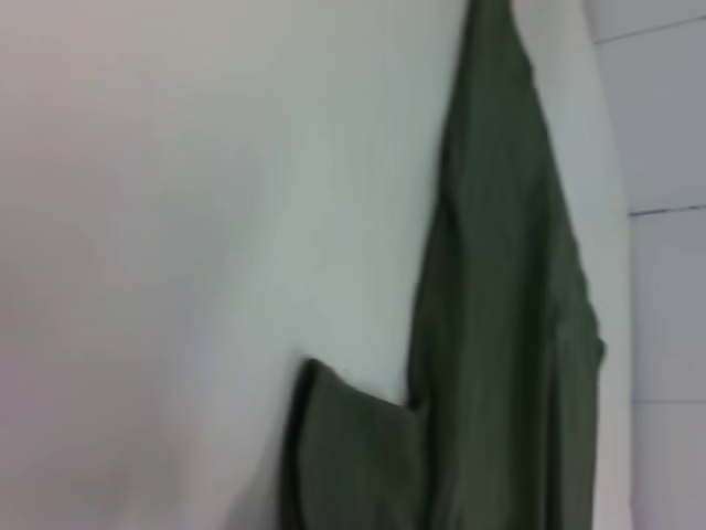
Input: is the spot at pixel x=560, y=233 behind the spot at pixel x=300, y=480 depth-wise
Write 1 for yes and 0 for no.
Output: 1
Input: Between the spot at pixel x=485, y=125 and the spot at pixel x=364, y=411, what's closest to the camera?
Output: spot at pixel x=364, y=411
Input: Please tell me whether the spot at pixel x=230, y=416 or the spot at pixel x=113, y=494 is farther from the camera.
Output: spot at pixel x=230, y=416
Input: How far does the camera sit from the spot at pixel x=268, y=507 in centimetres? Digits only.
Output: 21.2
